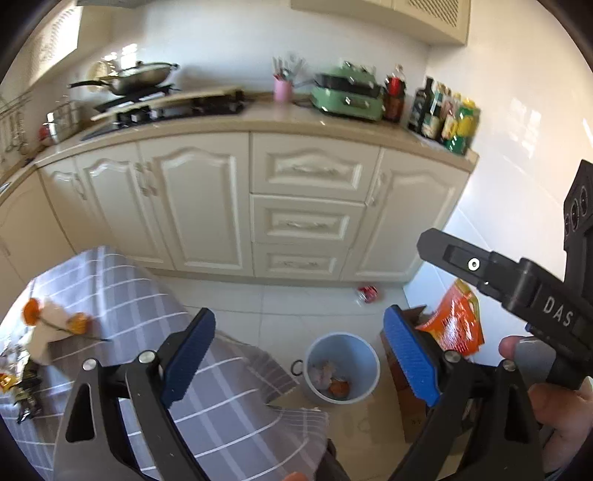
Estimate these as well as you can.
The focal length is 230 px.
- Find any bin. Give the pixel, then the depth in millimetres.
- (x=365, y=350), 693 millimeters
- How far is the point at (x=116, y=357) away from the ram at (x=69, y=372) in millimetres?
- I'd need a view that shows the ram, and this one doesn't.
- Looking at this photo, what's the depth of the point at (x=285, y=103) in millimetres?
- 875 millimeters.
- distance camera the point at (x=336, y=177)
In millimetres, please.
- 721 millimeters.
